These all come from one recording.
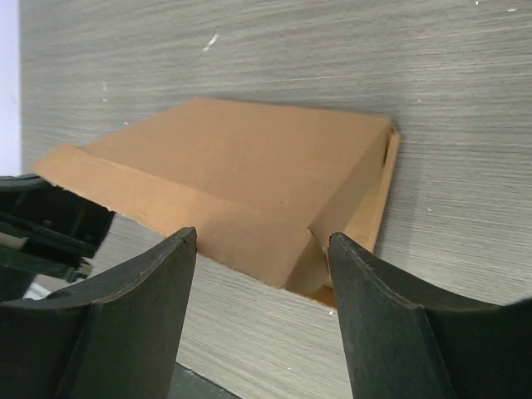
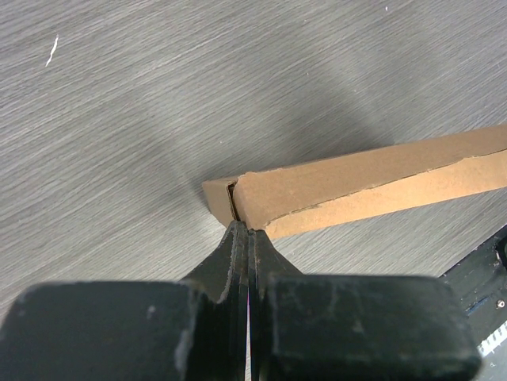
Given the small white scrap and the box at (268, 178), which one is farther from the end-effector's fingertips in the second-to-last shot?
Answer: The small white scrap.
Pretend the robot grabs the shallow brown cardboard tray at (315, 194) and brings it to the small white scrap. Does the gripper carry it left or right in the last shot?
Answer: Left.
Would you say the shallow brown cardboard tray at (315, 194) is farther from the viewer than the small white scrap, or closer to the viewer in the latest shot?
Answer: Closer.
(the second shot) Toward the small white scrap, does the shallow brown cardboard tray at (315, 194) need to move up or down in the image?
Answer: Up.
